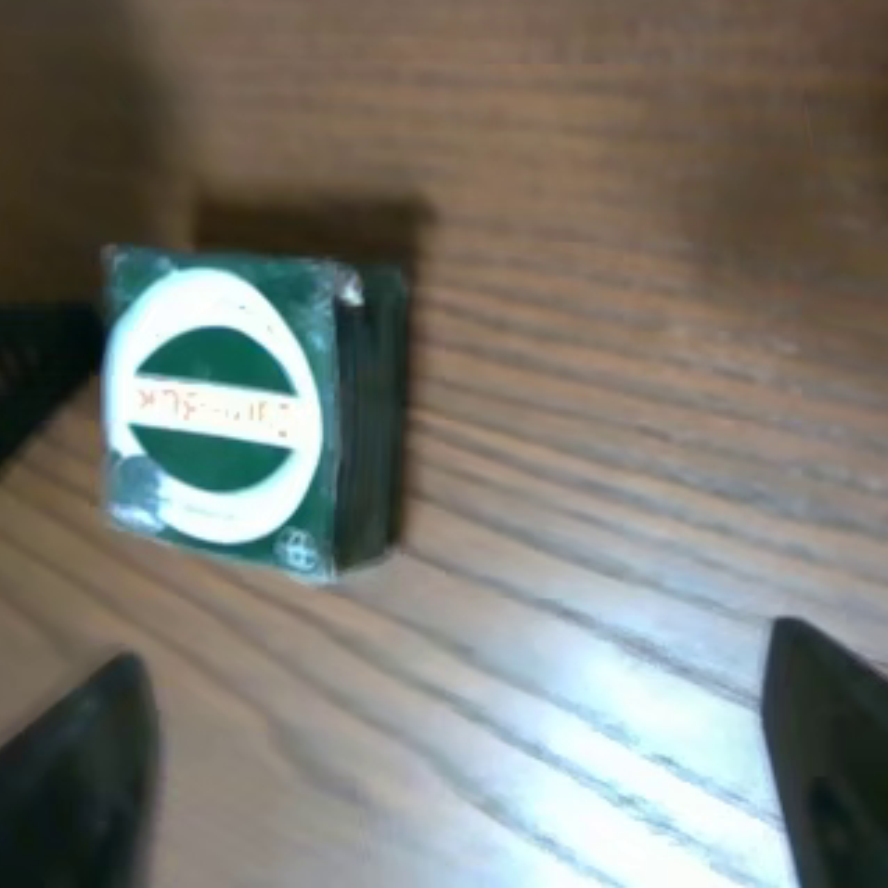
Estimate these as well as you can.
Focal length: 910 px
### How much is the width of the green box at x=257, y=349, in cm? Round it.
Looks like 7 cm.

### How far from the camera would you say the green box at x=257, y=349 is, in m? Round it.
Estimated at 0.17 m.

